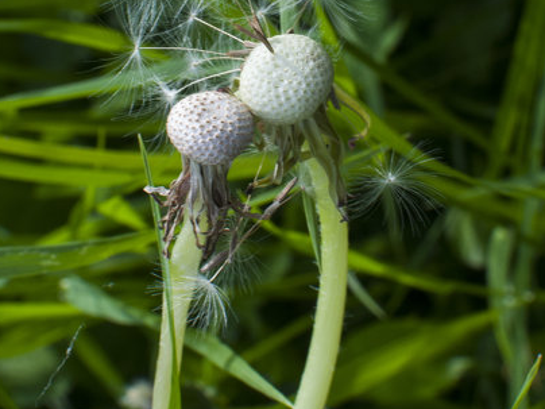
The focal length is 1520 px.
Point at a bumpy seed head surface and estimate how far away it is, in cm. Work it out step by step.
Location: (286, 78)
Edges: (244, 103), (328, 56)
Span in the image = sqrt((328 - 244)^2 + (103 - 56)^2) = 96 px
Real span ≈ 1.2 cm
Depth = focal length * real span / span in the image = 1520 * 1.2 / 96 = 19.0 cm
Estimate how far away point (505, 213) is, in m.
0.311
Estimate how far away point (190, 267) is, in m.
0.205
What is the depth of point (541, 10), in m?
0.302
